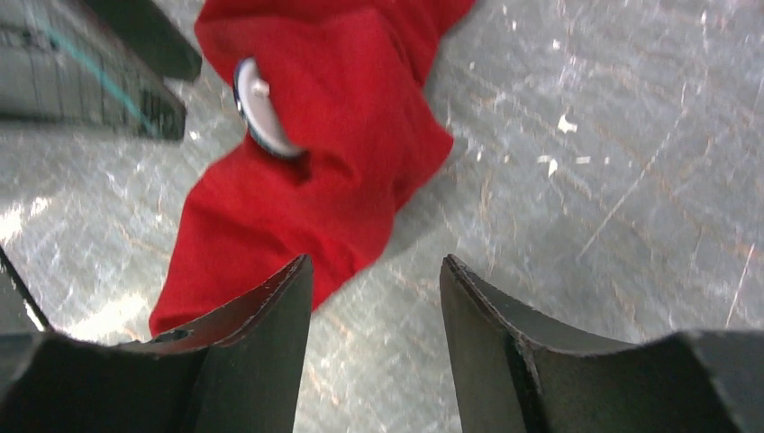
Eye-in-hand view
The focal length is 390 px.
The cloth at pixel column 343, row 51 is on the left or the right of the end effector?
Left for the cloth.
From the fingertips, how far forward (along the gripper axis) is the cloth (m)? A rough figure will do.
0.07 metres forward.
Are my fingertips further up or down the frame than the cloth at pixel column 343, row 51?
The fingertips are further down in the frame.
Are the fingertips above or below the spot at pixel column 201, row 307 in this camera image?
In the camera image, the fingertips are above the spot at pixel column 201, row 307.
